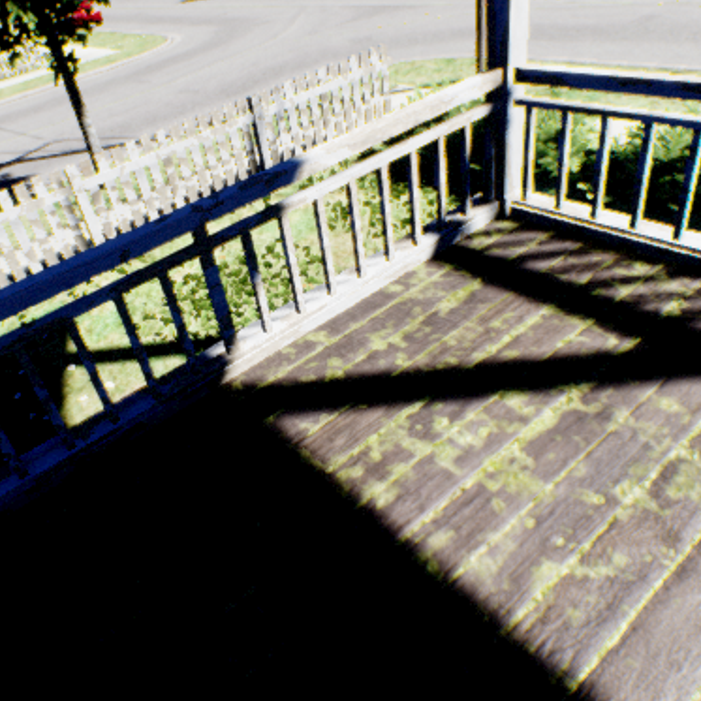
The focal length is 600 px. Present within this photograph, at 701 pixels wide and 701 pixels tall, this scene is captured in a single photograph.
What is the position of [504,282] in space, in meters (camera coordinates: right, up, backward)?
(0.97, 0.45, -4.02)

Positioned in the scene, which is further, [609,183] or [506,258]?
[609,183]

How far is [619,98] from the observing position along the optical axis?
8.81 meters

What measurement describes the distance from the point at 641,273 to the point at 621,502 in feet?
5.87

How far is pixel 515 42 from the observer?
3963 millimetres

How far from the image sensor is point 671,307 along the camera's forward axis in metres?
3.64

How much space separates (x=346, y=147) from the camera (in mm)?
3427

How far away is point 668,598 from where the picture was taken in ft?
7.76

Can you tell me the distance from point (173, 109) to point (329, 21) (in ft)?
25.4

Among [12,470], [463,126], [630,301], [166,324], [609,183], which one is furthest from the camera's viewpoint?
[609,183]

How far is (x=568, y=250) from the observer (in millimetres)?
4226

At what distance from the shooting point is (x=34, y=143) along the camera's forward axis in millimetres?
11792

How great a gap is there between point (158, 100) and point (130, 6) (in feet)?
76.9

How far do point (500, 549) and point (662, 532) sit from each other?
61 centimetres

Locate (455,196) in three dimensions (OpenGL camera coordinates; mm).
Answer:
(1221, 1863, -7291)

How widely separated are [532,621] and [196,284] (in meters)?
4.93

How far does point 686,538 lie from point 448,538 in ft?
2.89

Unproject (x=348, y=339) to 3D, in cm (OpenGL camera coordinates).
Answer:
(-3, 8, -373)

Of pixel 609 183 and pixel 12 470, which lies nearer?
pixel 12 470

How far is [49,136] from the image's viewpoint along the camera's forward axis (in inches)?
476

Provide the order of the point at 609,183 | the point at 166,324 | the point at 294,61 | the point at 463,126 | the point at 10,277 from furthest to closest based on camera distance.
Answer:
the point at 294,61, the point at 10,277, the point at 609,183, the point at 166,324, the point at 463,126

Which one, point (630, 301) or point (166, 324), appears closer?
point (630, 301)

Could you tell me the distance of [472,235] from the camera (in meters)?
4.53
